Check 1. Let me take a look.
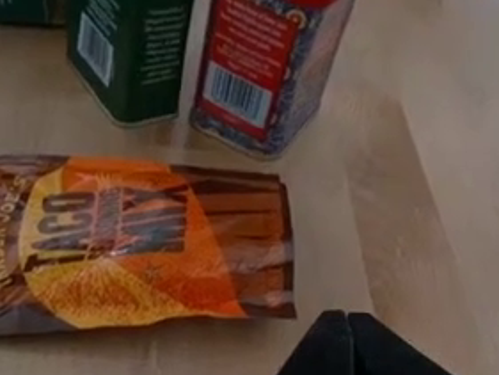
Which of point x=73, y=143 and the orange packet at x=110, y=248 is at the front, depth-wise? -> orange packet at x=110, y=248
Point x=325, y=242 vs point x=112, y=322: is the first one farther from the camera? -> yep
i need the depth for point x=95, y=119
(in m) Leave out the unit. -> 0.256
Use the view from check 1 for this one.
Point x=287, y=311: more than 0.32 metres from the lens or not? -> nope
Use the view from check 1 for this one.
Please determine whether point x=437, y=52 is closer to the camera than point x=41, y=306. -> nope
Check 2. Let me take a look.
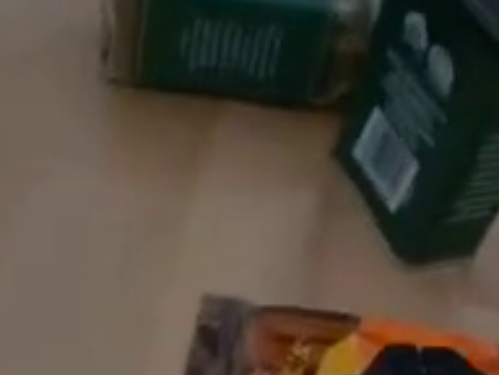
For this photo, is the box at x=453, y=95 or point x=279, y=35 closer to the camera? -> box at x=453, y=95
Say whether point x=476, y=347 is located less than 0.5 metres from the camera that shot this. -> yep
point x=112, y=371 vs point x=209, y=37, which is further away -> point x=209, y=37
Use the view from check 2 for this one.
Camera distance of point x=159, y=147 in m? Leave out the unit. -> 0.276
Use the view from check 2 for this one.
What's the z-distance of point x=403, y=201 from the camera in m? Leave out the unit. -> 0.252
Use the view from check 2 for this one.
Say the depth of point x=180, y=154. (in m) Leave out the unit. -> 0.275
